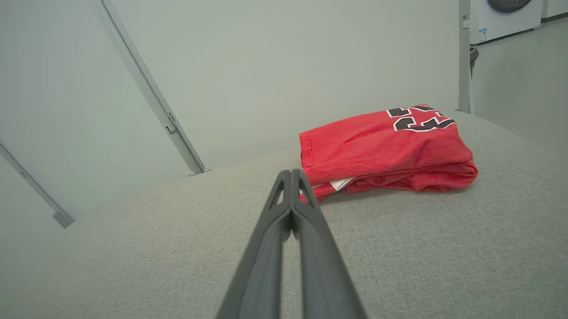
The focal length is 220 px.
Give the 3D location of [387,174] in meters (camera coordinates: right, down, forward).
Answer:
(0.122, 0.021, 0.260)

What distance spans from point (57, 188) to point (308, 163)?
129.6cm

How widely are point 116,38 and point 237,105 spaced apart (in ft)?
1.371

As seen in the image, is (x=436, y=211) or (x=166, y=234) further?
(x=166, y=234)

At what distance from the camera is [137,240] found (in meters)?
0.372

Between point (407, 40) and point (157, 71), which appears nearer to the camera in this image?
point (407, 40)

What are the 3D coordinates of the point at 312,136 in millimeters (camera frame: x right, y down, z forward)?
(44, -33, 354)

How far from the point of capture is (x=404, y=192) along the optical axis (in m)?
0.257

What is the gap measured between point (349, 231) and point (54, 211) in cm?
145.4

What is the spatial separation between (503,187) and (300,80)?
0.552 m

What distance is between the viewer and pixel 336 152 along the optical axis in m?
0.295

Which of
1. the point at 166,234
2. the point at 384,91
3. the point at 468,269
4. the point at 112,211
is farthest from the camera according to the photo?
the point at 384,91

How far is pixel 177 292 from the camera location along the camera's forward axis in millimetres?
252

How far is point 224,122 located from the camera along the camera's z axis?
76.7 centimetres

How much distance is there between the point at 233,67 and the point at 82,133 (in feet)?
2.188

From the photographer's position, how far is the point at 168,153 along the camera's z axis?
84.2 cm

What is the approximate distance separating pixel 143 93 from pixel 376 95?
0.758m

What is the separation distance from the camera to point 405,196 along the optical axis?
251 mm

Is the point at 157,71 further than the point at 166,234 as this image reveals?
Yes

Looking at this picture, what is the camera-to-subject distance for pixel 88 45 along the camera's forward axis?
2.164 feet

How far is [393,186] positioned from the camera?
265mm

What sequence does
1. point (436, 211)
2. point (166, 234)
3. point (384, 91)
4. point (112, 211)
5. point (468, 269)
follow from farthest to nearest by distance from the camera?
1. point (384, 91)
2. point (112, 211)
3. point (166, 234)
4. point (436, 211)
5. point (468, 269)

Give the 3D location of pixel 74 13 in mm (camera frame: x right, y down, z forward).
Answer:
(-643, -437, 618)
